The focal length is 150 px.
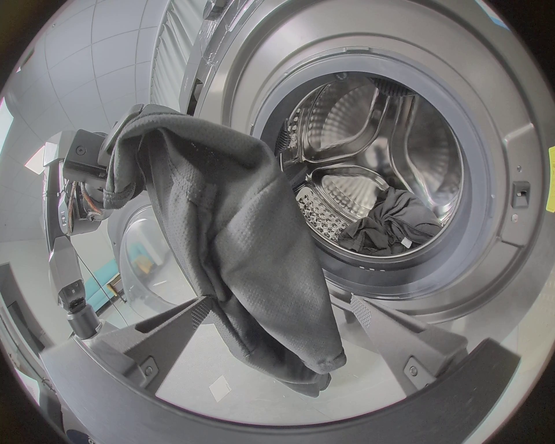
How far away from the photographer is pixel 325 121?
383 millimetres

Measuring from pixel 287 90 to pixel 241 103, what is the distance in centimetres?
9.2

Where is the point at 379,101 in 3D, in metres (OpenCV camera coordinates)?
(0.240, -0.285, 0.251)

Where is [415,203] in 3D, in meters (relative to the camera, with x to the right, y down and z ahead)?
(0.320, -0.042, 0.270)

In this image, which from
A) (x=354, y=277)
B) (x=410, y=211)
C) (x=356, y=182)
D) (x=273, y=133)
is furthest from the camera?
(x=356, y=182)

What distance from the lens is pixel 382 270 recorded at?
0.233 m

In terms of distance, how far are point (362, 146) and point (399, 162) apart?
0.333ft

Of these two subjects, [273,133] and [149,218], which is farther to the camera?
[149,218]

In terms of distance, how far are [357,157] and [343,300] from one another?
0.360m

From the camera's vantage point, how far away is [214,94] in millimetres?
188

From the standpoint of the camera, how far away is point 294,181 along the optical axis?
458mm

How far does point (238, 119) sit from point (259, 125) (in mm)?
59

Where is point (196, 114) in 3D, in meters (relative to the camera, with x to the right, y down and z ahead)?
(-0.172, -0.229, 0.254)

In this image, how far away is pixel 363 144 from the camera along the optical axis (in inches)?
13.00

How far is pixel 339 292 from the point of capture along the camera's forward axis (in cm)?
27.3

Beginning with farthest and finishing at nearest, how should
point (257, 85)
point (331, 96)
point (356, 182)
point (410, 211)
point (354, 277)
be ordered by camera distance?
point (356, 182) → point (331, 96) → point (410, 211) → point (354, 277) → point (257, 85)

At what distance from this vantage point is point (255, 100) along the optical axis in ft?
0.542

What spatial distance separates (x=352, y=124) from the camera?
328 mm

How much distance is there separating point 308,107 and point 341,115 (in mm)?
101

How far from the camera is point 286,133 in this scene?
0.227m

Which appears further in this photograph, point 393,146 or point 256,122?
point 393,146

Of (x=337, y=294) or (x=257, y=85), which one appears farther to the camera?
(x=337, y=294)

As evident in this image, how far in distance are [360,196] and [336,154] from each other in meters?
0.152
